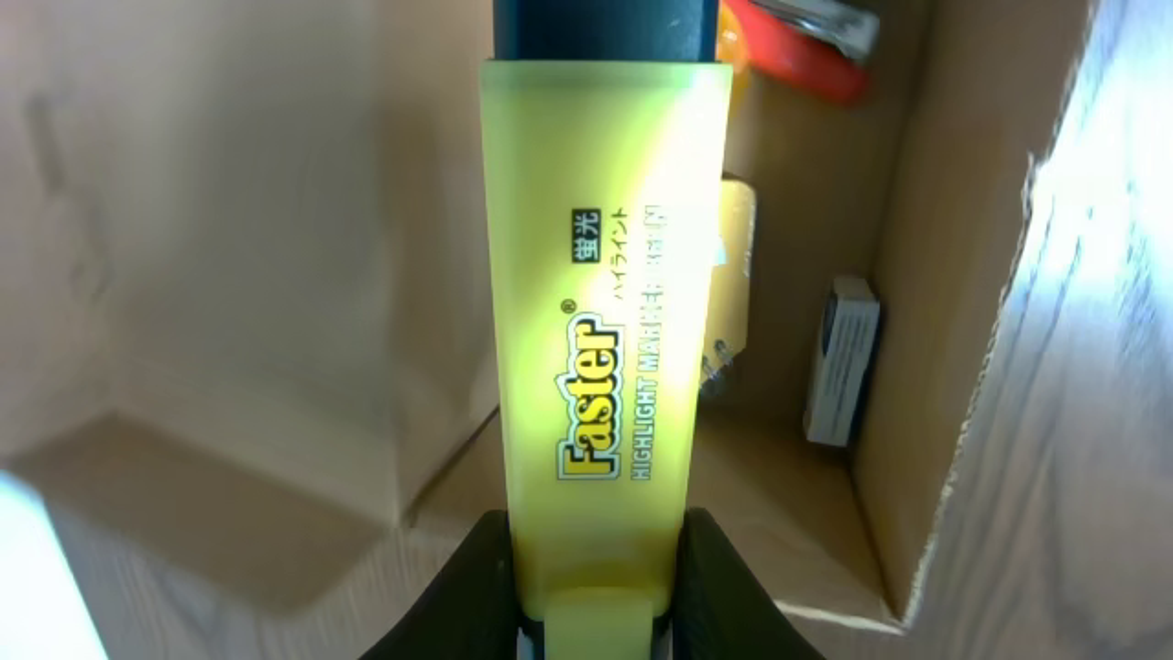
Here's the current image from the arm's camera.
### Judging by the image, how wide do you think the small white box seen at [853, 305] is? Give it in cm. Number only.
1.6

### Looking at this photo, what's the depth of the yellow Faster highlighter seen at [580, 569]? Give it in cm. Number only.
8.1

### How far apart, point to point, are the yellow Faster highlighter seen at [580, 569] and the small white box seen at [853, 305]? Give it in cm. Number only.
13.9

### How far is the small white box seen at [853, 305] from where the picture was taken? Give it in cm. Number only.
18.5

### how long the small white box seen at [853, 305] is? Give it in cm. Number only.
5.6

